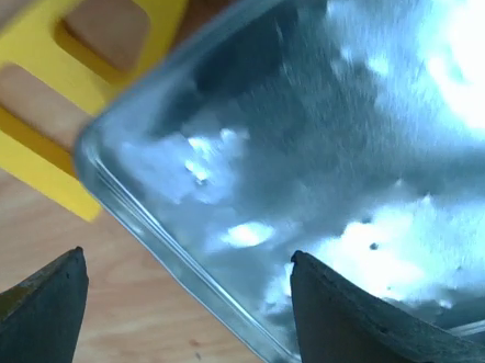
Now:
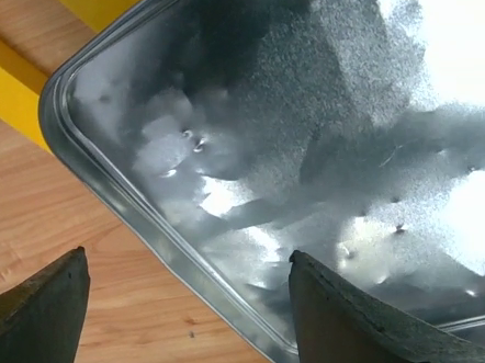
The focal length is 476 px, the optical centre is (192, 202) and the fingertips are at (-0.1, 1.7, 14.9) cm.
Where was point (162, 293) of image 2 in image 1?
[169, 317]
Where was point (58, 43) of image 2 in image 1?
[60, 119]
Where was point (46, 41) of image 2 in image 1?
[51, 118]
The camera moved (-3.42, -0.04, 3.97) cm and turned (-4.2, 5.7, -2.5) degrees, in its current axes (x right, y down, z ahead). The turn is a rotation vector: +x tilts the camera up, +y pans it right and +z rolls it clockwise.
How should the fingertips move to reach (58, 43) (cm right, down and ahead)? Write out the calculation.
In image 1: (60, 119)
Lens distortion: small
With the camera's turn undone = (60, 119) rotated by (4.2, -5.7, 2.5) degrees = (9, 72)
Parallax in x = 9 - 58 = -49 px
Pixels from centre = 9 - 192 = -183 px
Depth = (focal length * move right - pixels from centre * move ahead) / parallax = (476 * (-3.42) - (-183) * 3.97) / (-49) = (-1627.92 - (-726.51)) / (-49) = -901.41 / (-49) = 18.4 cm
Right of the camera = (x - centre x) * depth / focal length = (58 - 192) * 18.4 / 476 = -5.2 cm
Down from the camera = (y - centre y) * depth / focal length = (43 - 202) * 18.4 / 476 = -6.1 cm
From the fingertips = (right, down, depth) - fingertips = (-5.2, -6.1, 18.4) - (-0.1, 1.7, 14.9) = (-5.1, -7.8, 3.5) cm
Between the fingers? no
